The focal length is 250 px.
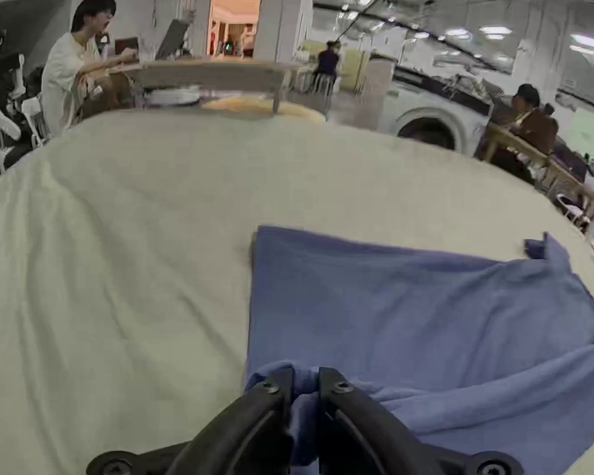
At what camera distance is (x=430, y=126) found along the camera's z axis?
1039 millimetres

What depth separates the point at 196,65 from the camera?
2.481ft

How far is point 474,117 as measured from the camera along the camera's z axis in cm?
94.4

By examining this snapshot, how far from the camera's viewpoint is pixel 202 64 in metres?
0.75

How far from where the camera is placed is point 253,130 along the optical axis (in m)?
0.61

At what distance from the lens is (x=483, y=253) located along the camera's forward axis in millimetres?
353

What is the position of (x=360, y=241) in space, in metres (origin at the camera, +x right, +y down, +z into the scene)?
(0.080, 0.005, 0.311)

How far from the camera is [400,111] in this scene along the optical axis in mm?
1019

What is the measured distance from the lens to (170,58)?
2.509 feet

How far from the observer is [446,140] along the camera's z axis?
1076 mm
